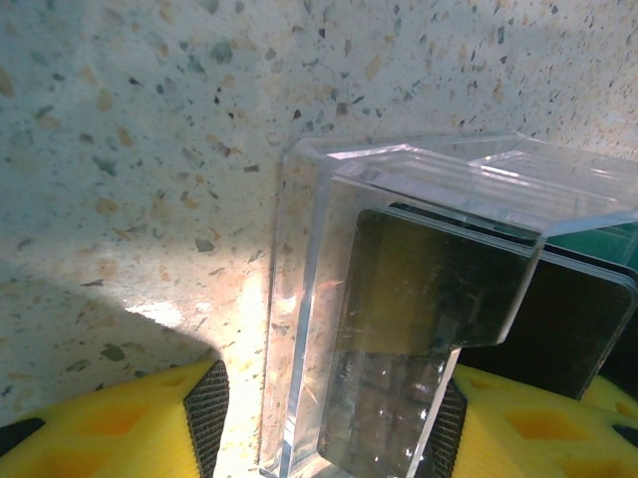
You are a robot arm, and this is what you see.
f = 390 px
closer to camera (the spot at (174,103) vs the spot at (257,450))	the spot at (174,103)
measured depth of the spot at (285,415)	11.8 cm
3D dist the spot at (157,281) to the spot at (262,199)	2.6 cm
measured distance the spot at (199,175) to the spot at (285,415)	8.2 cm
distance from camera to the spot at (199,175)	7.0 cm
